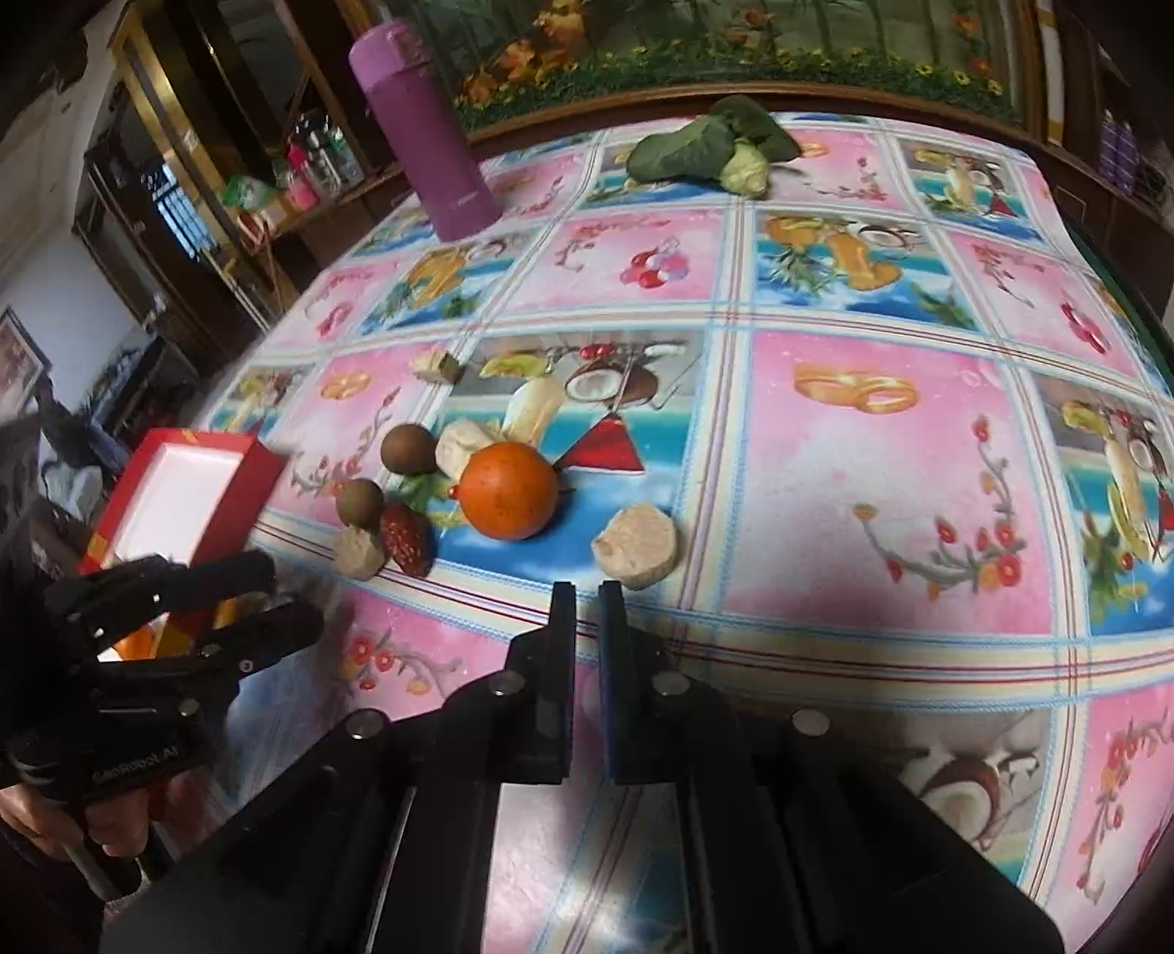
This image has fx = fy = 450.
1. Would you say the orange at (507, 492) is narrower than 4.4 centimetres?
yes
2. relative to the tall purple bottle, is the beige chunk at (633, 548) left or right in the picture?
right
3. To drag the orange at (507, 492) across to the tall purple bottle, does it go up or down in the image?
up
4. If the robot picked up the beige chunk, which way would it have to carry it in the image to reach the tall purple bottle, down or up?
up
